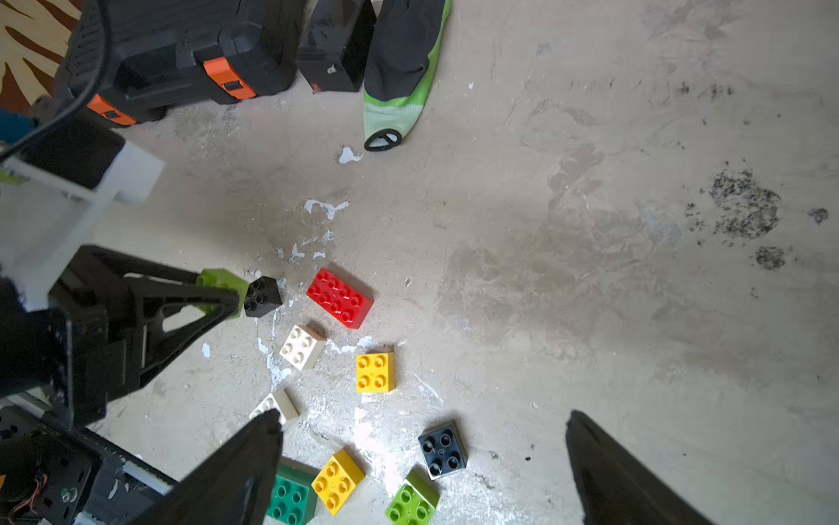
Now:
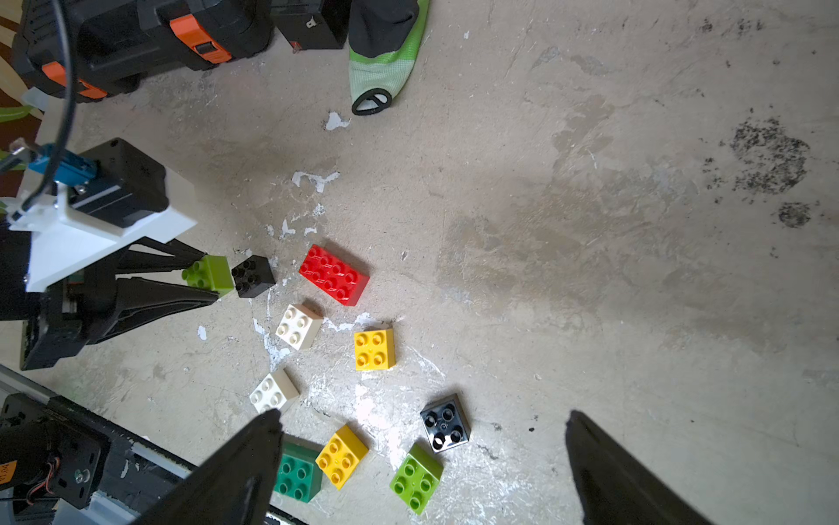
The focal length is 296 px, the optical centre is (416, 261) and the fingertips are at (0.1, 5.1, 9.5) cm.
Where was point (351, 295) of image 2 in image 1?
[355, 318]
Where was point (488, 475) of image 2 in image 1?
[484, 505]
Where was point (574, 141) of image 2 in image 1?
[568, 182]
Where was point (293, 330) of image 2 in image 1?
[297, 351]
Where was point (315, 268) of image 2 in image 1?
[322, 290]
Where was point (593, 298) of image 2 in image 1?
[587, 329]
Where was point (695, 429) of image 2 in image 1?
[688, 463]
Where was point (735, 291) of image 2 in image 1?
[719, 328]
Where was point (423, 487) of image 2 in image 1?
[419, 515]
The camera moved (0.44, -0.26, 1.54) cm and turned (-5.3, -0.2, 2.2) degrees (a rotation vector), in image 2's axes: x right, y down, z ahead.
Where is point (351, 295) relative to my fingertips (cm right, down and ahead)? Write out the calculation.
In image 1: (355, 318)
Lens distortion: small
Without the rotation = (355, 318) rotated by (5.3, 0.2, -2.2) degrees = (359, 292)
Disparity in x = 359 - 351 = 8 px, too small to triangulate
Depth by eye ≈ 28.0 cm
Right of the camera ≈ -6.2 cm
Down from the camera ≈ 3.0 cm
From the fingertips = (right, down, depth) - fingertips = (-6.2, 3.0, 28.0) - (0.1, 5.1, 9.5) = (-6.3, -2.1, 18.5) cm
Would closing now pinch that exact spot? no
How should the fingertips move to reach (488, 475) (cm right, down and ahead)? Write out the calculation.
In image 1: (484, 505)
Lens distortion: small
Without the rotation = (484, 505) rotated by (5.3, 0.2, -2.2) degrees = (489, 460)
Disparity in y = 460 - 475 = -15 px
Pixels from centre = 460 - 261 = 199 px
Depth = (focal length * move down - pixels from centre * move ahead) / disparity = (296 * (-0.26) - 199 * 1.54) / (-15) = (-76.96 - 306.46) / (-15) = -383.42 / (-15) = 25.6 cm
Right of the camera ≈ 6.2 cm
Down from the camera ≈ 17.4 cm
From the fingertips = (right, down, depth) - fingertips = (6.2, 17.4, 25.6) - (0.1, 5.1, 9.5) = (6.1, 12.3, 16.1) cm
Would closing now pinch that exact spot? no
